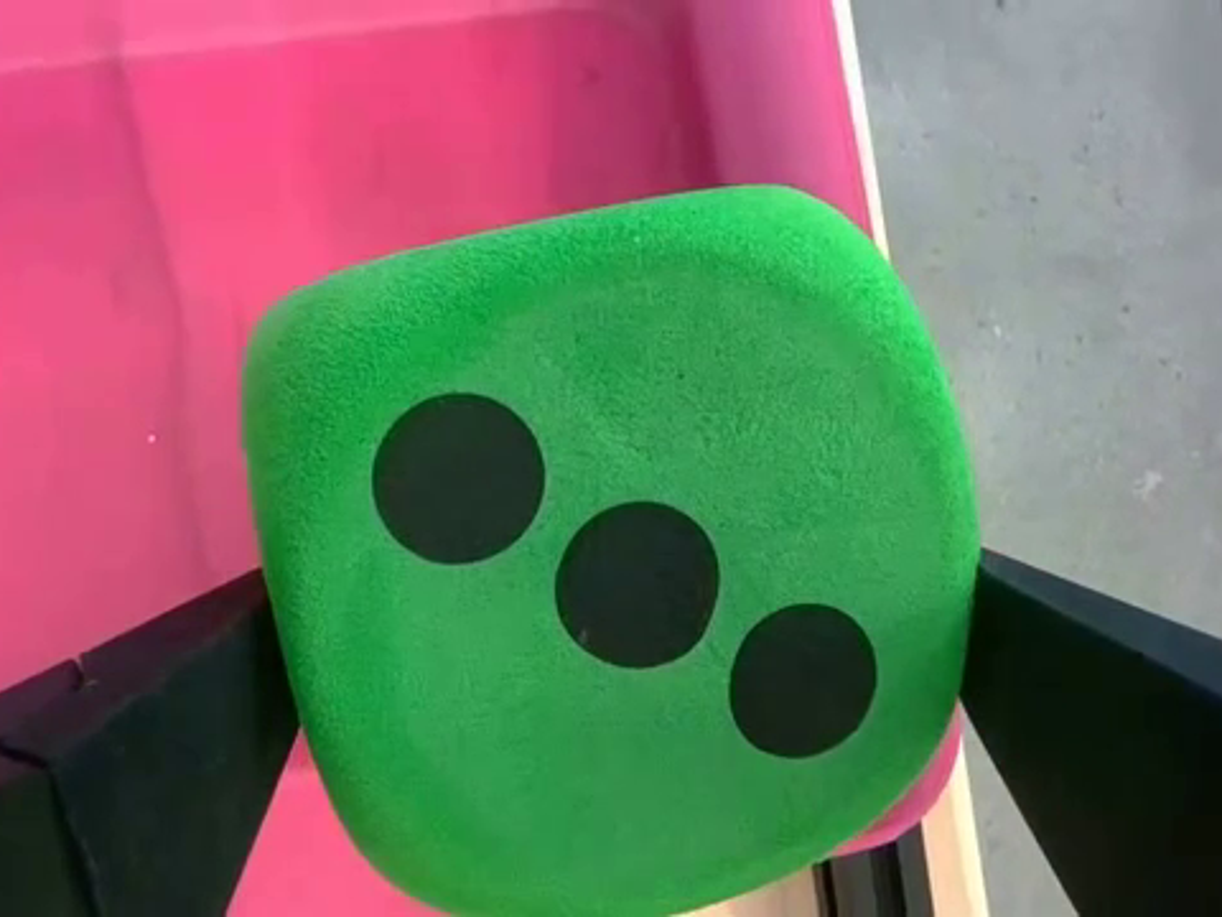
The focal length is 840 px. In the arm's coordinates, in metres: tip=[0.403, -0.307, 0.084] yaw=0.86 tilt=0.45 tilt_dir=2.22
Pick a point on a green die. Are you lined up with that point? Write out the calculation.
Green die: at (604, 441)
Going straight down, the gripper lands at: (651, 596)
Offset right in the image ~ -0.009 m
Offset up in the image ~ 0.017 m
Image right, in the arm's axes = (cos(yaw), sin(yaw)) = (cos(0.86), sin(0.86)) = (0.652, 0.758)
Image up, in the arm's axes = (-sin(yaw), cos(yaw)) = (-0.758, 0.652)
Move = offset right * image right + offset up * image up = -0.009 * (0.652, 0.758) + 0.017 * (-0.758, 0.652) = (-0.019, 0.004) m
Target = tip + move = (0.403, -0.307) + (-0.019, 0.004) = (0.384, -0.303) m
Length of the move = sqrt((-0.019)**2 + 0.004**2) = 0.019 m
Lined up (within 0.02 m)? 0.019 < 0.02, so yes
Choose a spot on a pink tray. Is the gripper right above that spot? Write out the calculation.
Pink tray: at (67, 174)
Going straight down, the gripper lands at: (651, 596)
Offset right in the image ~ -0.116 m
Offset up in the image ~ 0.087 m
Image right, in the arm's axes = (cos(yaw), sin(yaw)) = (cos(0.86), sin(0.86)) = (0.652, 0.758)
Image up, in the arm's axes = (-sin(yaw), cos(yaw)) = (-0.758, 0.652)
Move = offset right * image right + offset up * image up = -0.116 * (0.652, 0.758) + 0.087 * (-0.758, 0.652) = (-0.142, -0.031) m
Target = tip + move = (0.403, -0.307) + (-0.142, -0.031) = (0.261, -0.338) m
Length of the move = sqrt((-0.142)**2 + (-0.031)**2) = 0.145 m
Lined up (within 0.02 m)? 0.145 >= 0.02, so no
